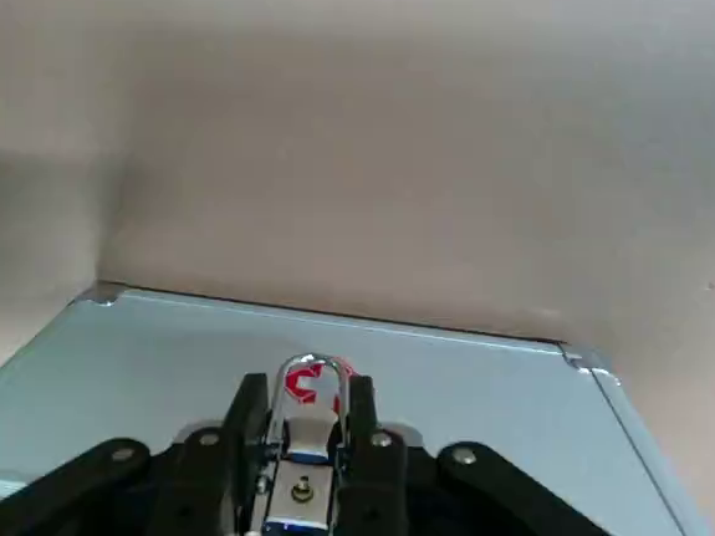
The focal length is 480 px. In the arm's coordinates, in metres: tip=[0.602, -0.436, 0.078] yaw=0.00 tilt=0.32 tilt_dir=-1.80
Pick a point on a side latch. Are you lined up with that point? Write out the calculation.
Side latch: at (306, 478)
Where the gripper would land: (309, 400)
Error right in the image ≈ 0.003 m
Error up in the image ≈ -0.003 m
Image right, in the arm's axes = (cos(yaw), sin(yaw)) = (cos(0.00), sin(0.00)) = (1.000, 0.000)
Image up, in the arm's axes = (-sin(yaw), cos(yaw)) = (0.000, 1.000)
Move = error right · image right + error up · image up = 0.003 · (1.000, 0.000) + (-0.003) · (0.000, 1.000) = (0.003, -0.003) m
Goal = tip + move = (0.602, -0.436) + (0.003, -0.003) = (0.605, -0.439) m
Length of the move = √(0.003² + (-0.003)²) = 0.004 m
Lined up (within 0.02 m)? 0.004 < 0.02, so yes
